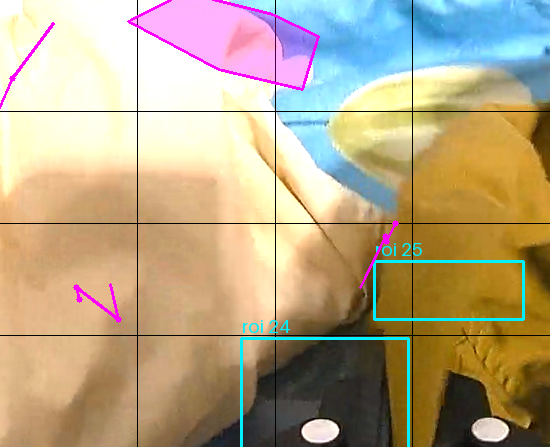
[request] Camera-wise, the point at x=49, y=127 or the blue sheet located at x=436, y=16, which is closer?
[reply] point at x=49, y=127
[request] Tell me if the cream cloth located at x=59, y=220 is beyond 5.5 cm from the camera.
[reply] yes
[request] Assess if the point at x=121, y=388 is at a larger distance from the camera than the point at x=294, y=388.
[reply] no
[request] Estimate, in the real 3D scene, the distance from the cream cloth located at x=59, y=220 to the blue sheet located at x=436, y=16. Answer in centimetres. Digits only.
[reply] 30.9
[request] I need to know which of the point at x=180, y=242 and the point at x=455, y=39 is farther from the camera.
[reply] point at x=455, y=39
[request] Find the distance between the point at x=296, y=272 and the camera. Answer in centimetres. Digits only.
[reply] 15.6
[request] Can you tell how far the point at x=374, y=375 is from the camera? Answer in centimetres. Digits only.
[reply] 9.3
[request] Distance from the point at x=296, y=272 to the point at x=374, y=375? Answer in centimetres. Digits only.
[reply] 6.6
